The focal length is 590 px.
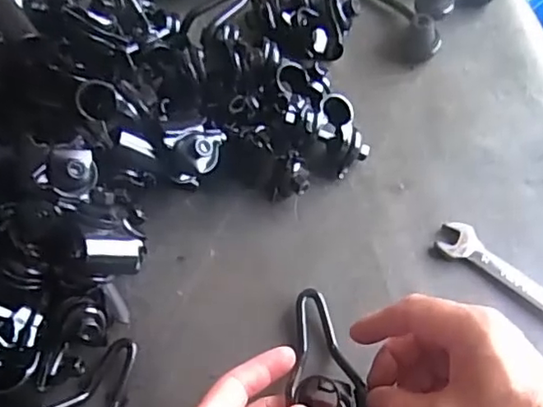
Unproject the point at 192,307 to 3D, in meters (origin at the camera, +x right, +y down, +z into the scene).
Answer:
(-0.055, 0.075, 0.418)

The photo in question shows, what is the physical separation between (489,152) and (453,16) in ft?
0.48

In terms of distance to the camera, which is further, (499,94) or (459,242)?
(499,94)

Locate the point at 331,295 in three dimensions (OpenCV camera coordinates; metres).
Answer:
(0.043, 0.066, 0.409)

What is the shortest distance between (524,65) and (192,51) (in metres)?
0.28

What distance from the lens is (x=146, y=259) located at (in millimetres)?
440

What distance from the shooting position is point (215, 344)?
39.3cm

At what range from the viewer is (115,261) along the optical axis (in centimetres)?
37.0

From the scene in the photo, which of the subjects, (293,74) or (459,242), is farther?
(293,74)

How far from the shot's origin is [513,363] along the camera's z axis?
0.874 ft

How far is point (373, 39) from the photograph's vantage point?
0.54 m

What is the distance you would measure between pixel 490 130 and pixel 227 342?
0.899 feet

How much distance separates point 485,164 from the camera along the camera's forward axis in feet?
1.53

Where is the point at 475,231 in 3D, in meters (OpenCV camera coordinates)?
(0.152, 0.021, 0.426)

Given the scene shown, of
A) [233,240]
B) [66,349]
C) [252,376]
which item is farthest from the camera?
[233,240]

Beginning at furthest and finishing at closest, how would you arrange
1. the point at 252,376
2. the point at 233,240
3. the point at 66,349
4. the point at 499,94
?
the point at 499,94 > the point at 233,240 > the point at 66,349 > the point at 252,376

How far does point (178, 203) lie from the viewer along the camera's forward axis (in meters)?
0.47

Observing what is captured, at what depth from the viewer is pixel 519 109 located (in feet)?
1.61

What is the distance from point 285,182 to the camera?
44.2 centimetres

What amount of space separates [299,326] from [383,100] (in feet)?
0.70

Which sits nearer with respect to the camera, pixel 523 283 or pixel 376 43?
pixel 523 283

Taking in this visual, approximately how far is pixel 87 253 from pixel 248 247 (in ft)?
0.40

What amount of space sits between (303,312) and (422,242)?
0.346 feet
